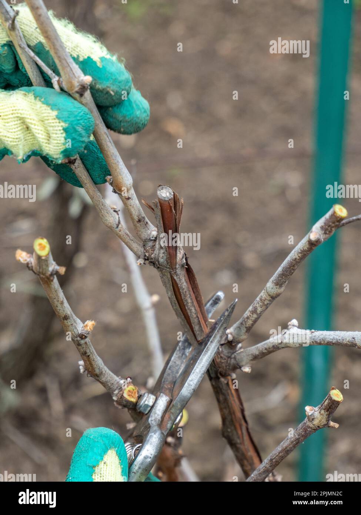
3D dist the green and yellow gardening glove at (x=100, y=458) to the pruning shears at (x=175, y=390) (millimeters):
62
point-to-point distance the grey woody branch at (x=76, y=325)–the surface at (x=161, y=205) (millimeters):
79
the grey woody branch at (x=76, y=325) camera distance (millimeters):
421
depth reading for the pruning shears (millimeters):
451
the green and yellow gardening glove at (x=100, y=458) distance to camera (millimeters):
414
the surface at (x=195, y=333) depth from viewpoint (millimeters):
458
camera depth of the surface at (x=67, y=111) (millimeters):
392
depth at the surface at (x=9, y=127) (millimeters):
412
